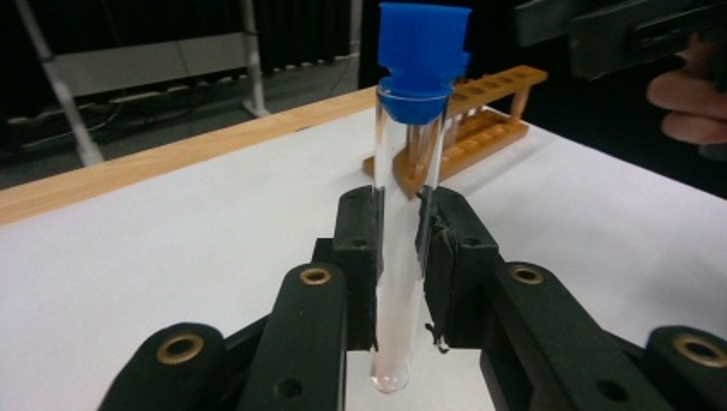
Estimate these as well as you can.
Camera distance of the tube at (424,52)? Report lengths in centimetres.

6 centimetres

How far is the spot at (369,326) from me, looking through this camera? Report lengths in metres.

0.08 metres

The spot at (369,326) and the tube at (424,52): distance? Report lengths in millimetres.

57 millimetres

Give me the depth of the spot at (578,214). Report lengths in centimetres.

37 centimetres

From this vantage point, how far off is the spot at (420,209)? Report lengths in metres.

0.07 metres

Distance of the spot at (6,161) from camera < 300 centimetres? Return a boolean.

true

